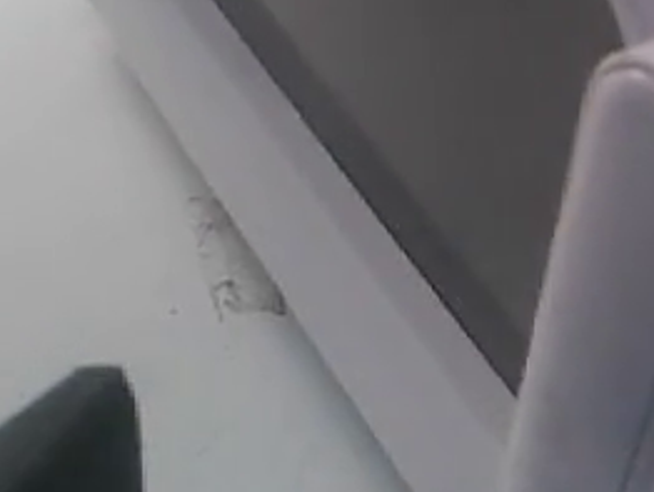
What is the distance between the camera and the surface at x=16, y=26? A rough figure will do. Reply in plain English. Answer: From the viewpoint of this photo, the surface at x=16, y=26 is 39 centimetres away.
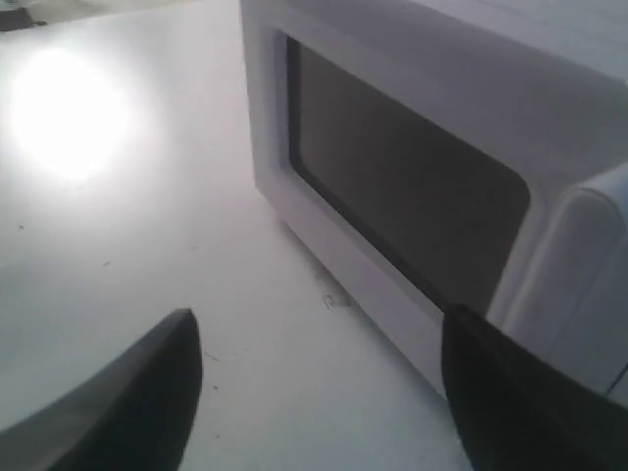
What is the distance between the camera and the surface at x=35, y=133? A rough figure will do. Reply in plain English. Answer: From the viewpoint of this photo, the surface at x=35, y=133 is 49 centimetres away.
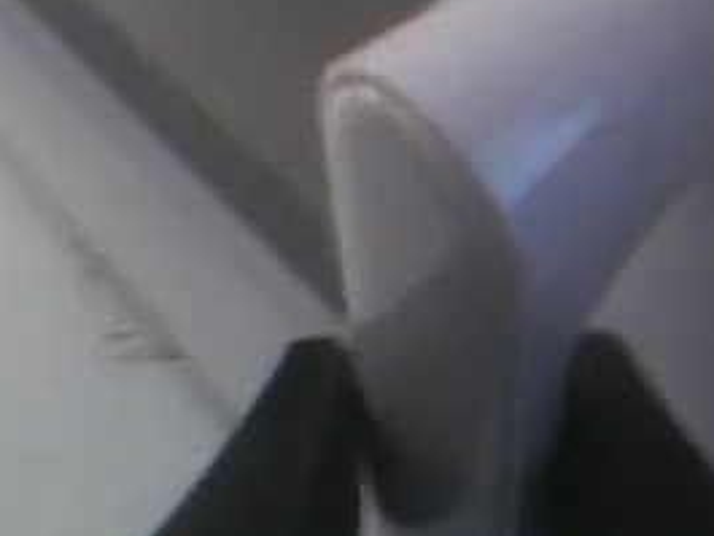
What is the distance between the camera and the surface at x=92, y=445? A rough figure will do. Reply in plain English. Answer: From the viewpoint of this photo, the surface at x=92, y=445 is 27 centimetres away.
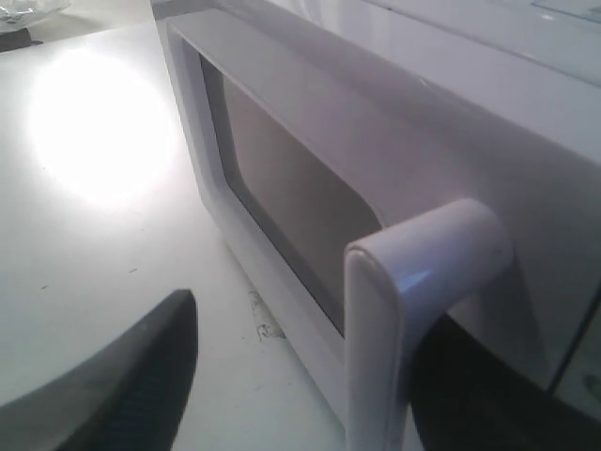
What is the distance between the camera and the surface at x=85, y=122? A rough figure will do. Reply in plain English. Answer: From the viewpoint of this photo, the surface at x=85, y=122 is 54 centimetres away.
